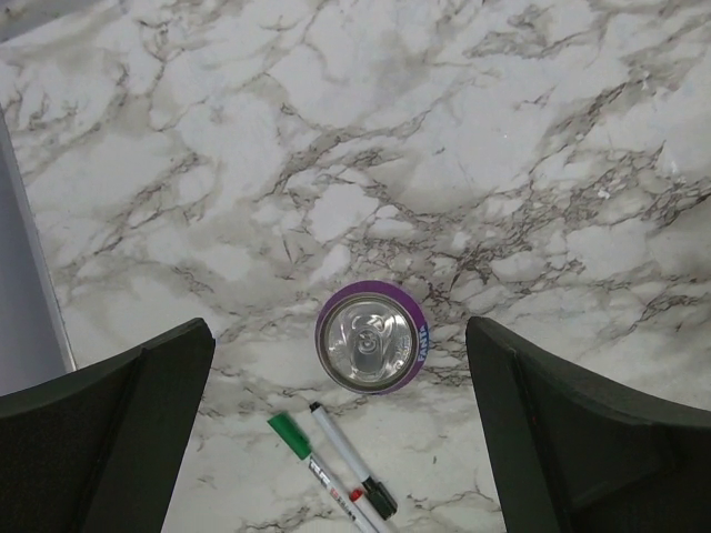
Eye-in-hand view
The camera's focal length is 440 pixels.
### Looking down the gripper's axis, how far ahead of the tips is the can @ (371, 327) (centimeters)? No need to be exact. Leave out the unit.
5

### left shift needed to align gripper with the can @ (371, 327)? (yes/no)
no

